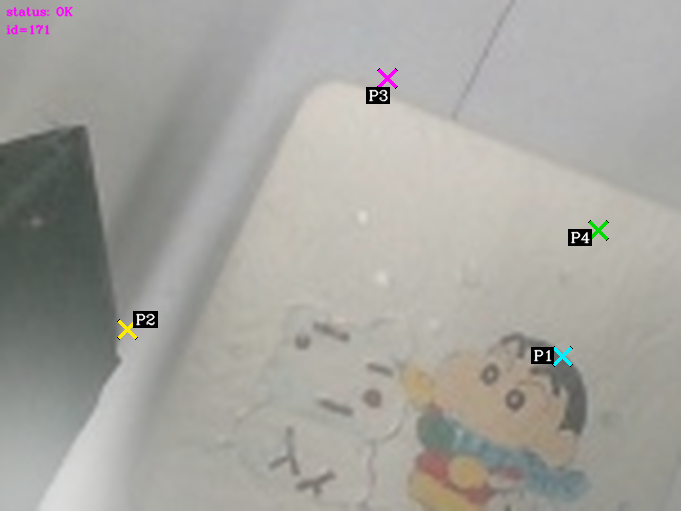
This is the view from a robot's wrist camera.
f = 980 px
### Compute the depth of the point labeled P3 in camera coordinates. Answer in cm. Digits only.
12.5

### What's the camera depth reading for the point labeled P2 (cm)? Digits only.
12.1

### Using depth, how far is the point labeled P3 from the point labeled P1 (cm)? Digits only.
4.2

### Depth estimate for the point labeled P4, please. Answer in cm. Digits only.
11.7

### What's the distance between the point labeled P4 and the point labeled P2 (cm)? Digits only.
5.9

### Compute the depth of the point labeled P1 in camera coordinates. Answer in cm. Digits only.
11.4

